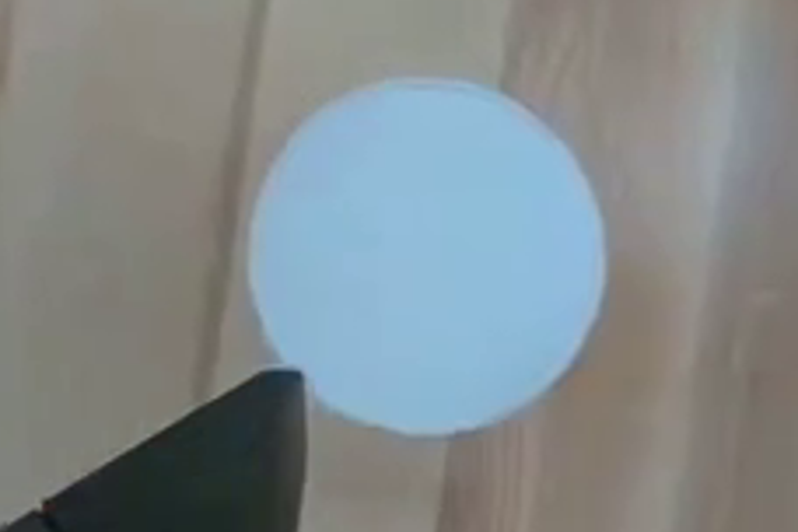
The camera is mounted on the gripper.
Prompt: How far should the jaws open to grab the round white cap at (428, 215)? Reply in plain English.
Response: Side to side, the width of the round white cap at (428, 215) is about 44 millimeters.

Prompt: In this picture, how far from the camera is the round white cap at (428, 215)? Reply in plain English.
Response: The distance from the camera to the round white cap at (428, 215) is 143 millimeters.

